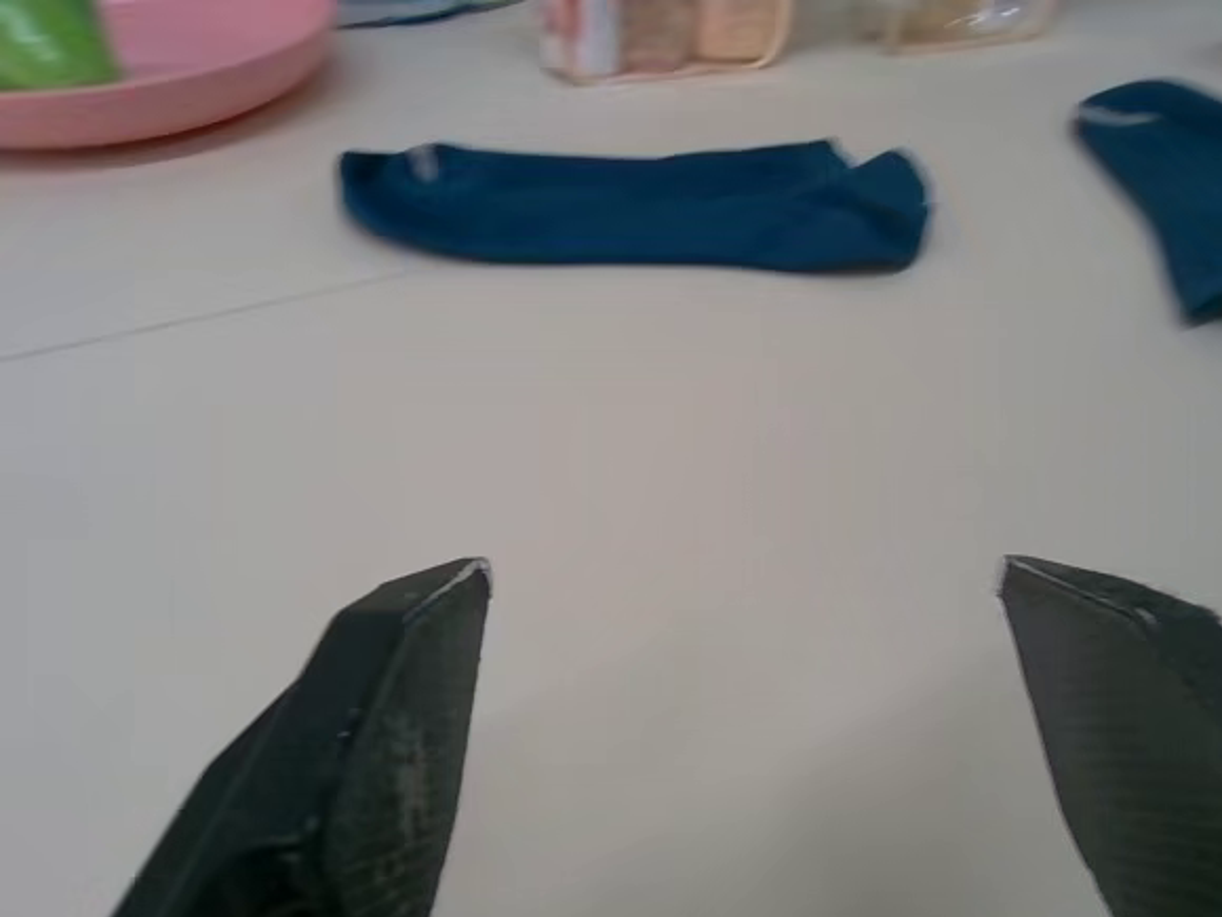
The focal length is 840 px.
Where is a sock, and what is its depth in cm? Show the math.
Position in the image: (774, 209)
Edges: (348, 206), (925, 206)
Size in the image = 925 - 348 = 577 px
Physical size ≈ 18.6 cm
Distance = focal length × physical size / size in the image = 840 × 18.6 / 577 = 27.1 cm
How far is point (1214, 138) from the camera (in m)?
0.333
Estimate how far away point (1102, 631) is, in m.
0.078
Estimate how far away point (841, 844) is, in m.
0.102
